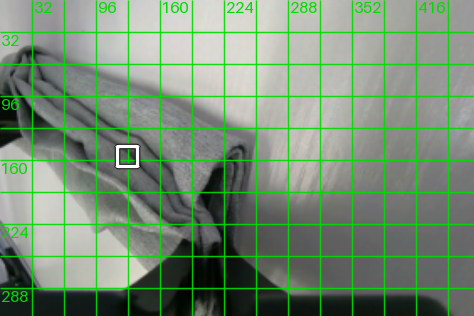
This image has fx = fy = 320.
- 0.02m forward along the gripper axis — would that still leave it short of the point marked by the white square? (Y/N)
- Y.
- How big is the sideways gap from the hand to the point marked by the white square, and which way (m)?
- Left 0.042m.
